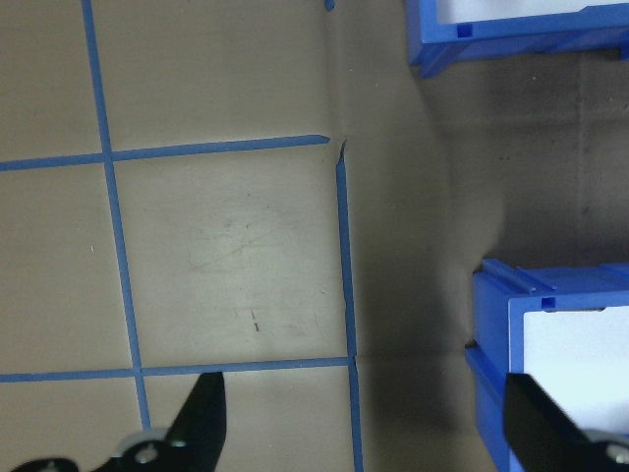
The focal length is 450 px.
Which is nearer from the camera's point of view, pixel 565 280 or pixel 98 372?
pixel 565 280

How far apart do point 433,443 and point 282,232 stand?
28.9cm

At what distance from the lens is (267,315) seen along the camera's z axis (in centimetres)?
49.2

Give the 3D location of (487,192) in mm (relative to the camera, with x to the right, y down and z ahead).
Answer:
(171, -45, 459)

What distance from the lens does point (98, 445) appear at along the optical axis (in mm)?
529

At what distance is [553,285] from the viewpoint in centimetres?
35.9

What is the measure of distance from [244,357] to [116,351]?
144 mm

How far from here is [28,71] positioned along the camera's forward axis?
46.4 cm

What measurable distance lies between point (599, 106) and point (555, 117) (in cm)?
4.2

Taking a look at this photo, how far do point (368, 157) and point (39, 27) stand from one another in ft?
1.169

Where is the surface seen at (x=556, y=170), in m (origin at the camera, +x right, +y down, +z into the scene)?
(0.237, -0.066, 0.452)

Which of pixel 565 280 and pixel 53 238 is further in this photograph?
pixel 53 238

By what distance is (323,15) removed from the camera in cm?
44.0

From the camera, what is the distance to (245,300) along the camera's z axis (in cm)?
49.1

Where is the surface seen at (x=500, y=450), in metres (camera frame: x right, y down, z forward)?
(0.165, 0.194, 0.411)

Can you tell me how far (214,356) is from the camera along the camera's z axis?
0.503 metres

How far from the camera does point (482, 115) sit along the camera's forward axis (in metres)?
0.447

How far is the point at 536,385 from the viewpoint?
0.420 feet

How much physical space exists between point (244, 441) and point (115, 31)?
45.7cm

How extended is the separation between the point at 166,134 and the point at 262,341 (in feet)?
0.793
